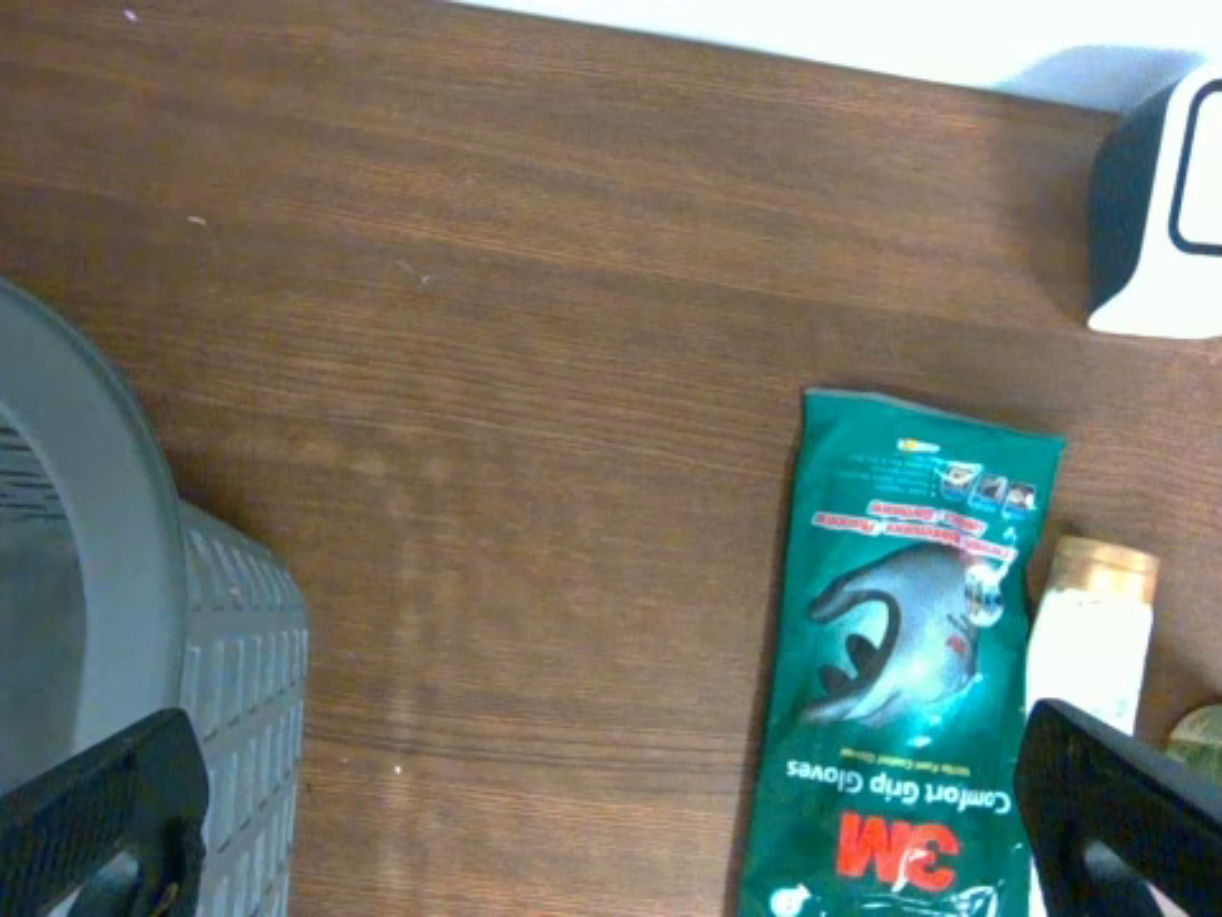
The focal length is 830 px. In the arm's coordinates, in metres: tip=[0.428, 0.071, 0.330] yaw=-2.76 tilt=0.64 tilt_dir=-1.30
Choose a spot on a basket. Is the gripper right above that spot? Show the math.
Basket: at (34, 602)
Where the gripper would land: (558, 642)
Offset right in the picture ≈ -0.255 m
Offset up in the picture ≈ 0.018 m
Picture right, in the arm's axes = (cos(yaw), sin(yaw)) = (cos(-2.76), sin(-2.76)) = (-0.928, -0.372)
Picture up, in the arm's axes = (-sin(yaw), cos(yaw)) = (0.372, -0.928)
Move = offset right × picture right + offset up × picture up = -0.255 × (-0.928, -0.372) + 0.018 × (0.372, -0.928) = (0.243, 0.078) m
New position = tip + move = (0.428, 0.071) + (0.243, 0.078) = (0.671, 0.149) m
Length of the move = √(0.243² + 0.078²) = 0.255 m
Lined up (within 0.02 m)? 0.255 ≥ 0.02, so no
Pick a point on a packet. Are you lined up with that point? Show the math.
Packet: at (887, 836)
Where the gripper would land: (558, 642)
Offset right in the picture ≈ 0.162 m
Offset up in the picture ≈ -0.092 m
Picture right, in the arm's axes = (cos(yaw), sin(yaw)) = (cos(-2.76), sin(-2.76)) = (-0.928, -0.372)
Picture up, in the arm's axes = (-sin(yaw), cos(yaw)) = (0.372, -0.928)
Move = offset right × picture right + offset up × picture up = 0.162 × (-0.928, -0.372) + (-0.092) × (0.372, -0.928) = (-0.185, 0.025) m
New position = tip + move = (0.428, 0.071) + (-0.185, 0.025) = (0.243, 0.096) m
Length of the move = √((-0.185)² + 0.025²) = 0.187 m
Lined up (within 0.02 m)? 0.187 ≥ 0.02, so no
